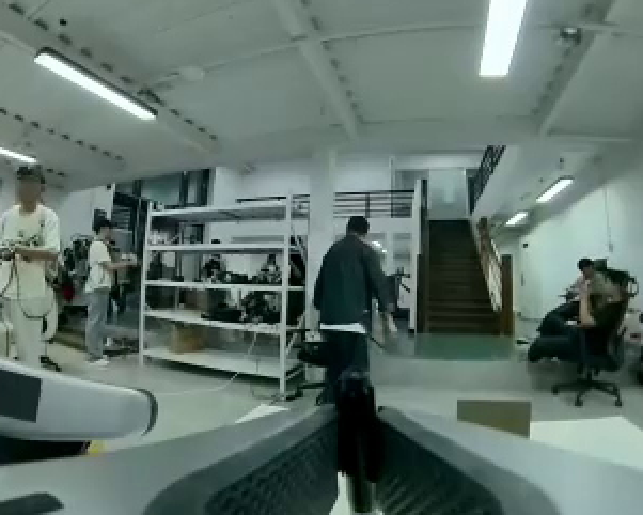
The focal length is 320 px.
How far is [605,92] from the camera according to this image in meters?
2.113

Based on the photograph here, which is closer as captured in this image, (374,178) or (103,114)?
(103,114)

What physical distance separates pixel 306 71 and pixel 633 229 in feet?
12.610

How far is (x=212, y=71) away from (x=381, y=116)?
69.73 inches

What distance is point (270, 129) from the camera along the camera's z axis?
3.774 metres

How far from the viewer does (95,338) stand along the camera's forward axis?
3.590 m

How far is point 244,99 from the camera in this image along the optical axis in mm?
3125

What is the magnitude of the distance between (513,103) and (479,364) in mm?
2666

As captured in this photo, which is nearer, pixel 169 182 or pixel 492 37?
pixel 492 37

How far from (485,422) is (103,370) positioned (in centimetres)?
407.8

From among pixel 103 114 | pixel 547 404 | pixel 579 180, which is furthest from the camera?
pixel 579 180

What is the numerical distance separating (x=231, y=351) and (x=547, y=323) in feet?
11.891

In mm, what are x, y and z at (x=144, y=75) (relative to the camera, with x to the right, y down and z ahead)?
(-1704, -1691, 2652)

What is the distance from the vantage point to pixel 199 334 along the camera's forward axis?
12.726 ft

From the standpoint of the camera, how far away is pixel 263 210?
337.2 cm

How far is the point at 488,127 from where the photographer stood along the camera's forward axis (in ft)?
9.861

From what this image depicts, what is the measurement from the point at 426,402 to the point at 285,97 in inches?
125.61

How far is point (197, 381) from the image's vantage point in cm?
313.8

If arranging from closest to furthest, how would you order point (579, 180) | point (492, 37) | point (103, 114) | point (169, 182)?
point (492, 37) < point (103, 114) < point (579, 180) < point (169, 182)

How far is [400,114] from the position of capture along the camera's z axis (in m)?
3.206

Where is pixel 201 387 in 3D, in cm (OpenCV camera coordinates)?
(-118.1, 126.4, 297.7)

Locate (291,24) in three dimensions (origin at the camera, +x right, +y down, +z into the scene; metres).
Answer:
(-0.222, -1.500, 1.825)
